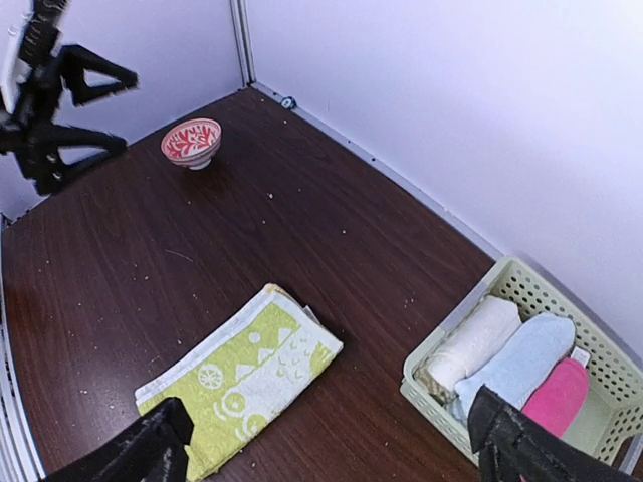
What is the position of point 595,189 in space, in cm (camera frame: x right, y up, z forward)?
(31.8, 5.9, 31.3)

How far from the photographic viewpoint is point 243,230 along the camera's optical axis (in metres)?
0.503

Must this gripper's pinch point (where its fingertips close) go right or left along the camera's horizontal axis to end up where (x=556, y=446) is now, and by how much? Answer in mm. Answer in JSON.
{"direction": "right", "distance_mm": 51}

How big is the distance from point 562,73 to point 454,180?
0.799 feet

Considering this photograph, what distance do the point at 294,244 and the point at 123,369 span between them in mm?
300

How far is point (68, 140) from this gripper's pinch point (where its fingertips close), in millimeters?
246

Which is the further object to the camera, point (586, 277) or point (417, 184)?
point (417, 184)

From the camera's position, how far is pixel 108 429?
0.321 metres

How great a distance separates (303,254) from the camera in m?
0.478

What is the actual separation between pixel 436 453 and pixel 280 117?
652 millimetres

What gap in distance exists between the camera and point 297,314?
403 millimetres

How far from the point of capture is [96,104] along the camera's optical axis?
0.598 metres

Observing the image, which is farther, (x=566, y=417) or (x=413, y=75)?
(x=413, y=75)

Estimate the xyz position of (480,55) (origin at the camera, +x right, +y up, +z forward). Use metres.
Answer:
(0.190, 0.225, 0.348)

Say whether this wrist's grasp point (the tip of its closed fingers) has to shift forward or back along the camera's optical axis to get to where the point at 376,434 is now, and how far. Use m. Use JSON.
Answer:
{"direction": "forward", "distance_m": 0.242}

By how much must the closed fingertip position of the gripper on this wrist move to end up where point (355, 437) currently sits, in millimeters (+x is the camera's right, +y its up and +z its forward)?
(30, -165, 240)

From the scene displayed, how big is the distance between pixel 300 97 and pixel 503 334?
24.09 inches

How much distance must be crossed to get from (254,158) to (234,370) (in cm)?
38.2

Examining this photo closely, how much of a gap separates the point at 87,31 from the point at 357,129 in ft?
1.957

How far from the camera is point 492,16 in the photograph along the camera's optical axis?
0.304m

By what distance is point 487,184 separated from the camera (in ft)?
1.470

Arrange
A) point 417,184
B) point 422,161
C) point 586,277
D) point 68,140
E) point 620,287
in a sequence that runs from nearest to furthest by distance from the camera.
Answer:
1. point 68,140
2. point 620,287
3. point 586,277
4. point 422,161
5. point 417,184

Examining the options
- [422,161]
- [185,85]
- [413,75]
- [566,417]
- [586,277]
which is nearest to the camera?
[566,417]

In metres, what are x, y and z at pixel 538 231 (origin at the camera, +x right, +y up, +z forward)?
(0.296, 0.011, 0.414)

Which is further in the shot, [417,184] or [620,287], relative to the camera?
[417,184]

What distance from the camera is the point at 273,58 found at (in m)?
0.702

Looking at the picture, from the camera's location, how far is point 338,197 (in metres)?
0.541
